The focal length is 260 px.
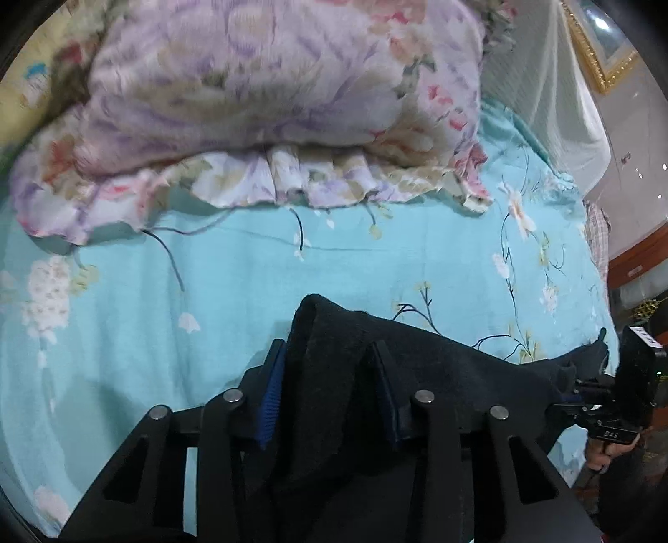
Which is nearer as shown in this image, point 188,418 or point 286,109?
point 188,418

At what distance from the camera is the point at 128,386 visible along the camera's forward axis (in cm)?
9.3

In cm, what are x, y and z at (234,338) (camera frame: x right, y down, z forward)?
(-5.0, 3.1, 12.8)

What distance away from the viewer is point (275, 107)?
5.22 inches

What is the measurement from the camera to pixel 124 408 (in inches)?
3.45

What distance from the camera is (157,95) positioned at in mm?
96

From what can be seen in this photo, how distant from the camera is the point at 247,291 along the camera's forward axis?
13.8 centimetres

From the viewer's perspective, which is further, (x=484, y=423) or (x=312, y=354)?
(x=312, y=354)

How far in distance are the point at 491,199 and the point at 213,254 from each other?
33.9cm

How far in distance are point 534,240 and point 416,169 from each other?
0.974 feet

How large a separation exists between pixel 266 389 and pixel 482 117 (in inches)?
16.31

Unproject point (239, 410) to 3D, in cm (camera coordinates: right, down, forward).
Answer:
(-2.8, 4.1, 7.1)

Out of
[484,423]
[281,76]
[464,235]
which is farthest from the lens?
[464,235]

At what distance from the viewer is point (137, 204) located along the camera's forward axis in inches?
4.54

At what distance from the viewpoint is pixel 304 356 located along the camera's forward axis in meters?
0.120

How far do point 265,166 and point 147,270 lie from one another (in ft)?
0.331

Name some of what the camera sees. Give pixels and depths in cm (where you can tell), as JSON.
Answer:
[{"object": "turquoise flowered bed sheet", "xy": [209, 293], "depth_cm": 12.9}, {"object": "white headboard", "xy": [543, 84]}]

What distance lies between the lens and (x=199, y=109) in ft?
0.378
